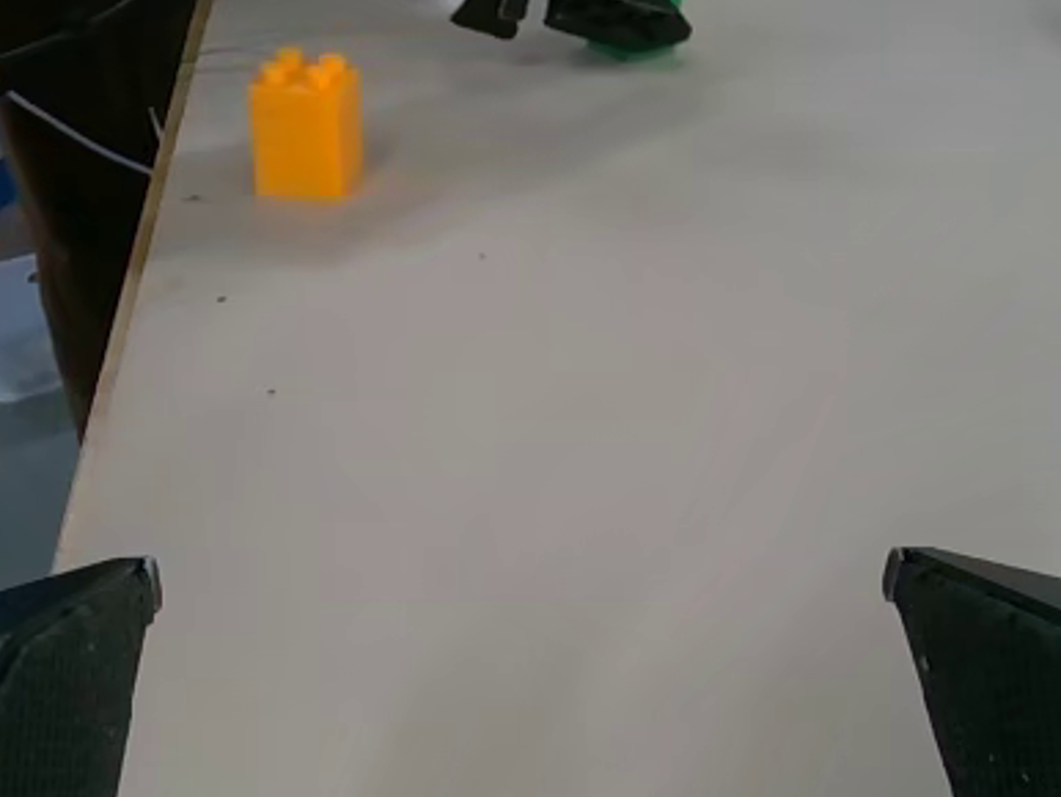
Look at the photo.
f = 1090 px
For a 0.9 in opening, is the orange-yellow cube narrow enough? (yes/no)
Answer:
No.
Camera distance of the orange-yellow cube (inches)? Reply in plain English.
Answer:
Depth: 14.3 in.
